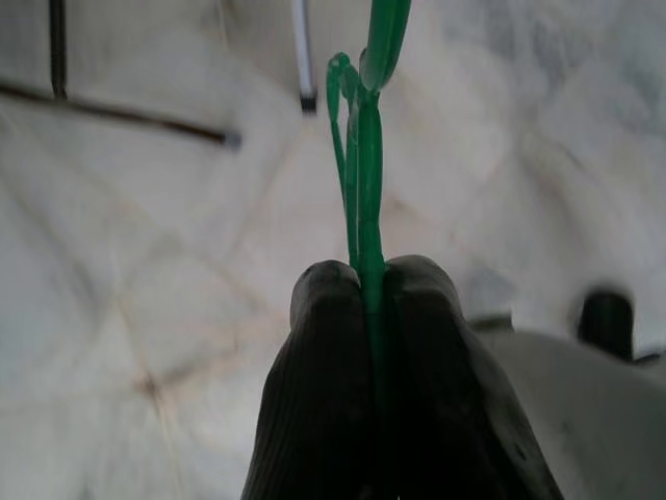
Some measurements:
Q: From the camera, how far is the surface at (596, 144)? Use centimeters. Just the number.
A: 62.1
Q: How far away does the surface at (9, 294) sit from the point where this was shot? Use centimeters. Just the number.
A: 71.1
Q: The surface at (24, 380) — depth? Use centimeters. Just the number.
A: 69.8
Q: is the surface at (236, 354) closer than 110cm to the camera
A: Yes.
Q: At what distance from the camera does the surface at (584, 58) appear? Use centimeters. Just the number.
A: 61.8
Q: Tell me the distance from the viewpoint to the surface at (528, 222). Use centimeters. Just the number.
A: 62.8
Q: Depth reading at the surface at (236, 340)? Use centimeters. Just the number.
A: 65.9
Q: How far would I have to move to get from the surface at (236, 354) to the surface at (236, 340) in a straight line? Use centimeters. Just the number.
A: 2.3
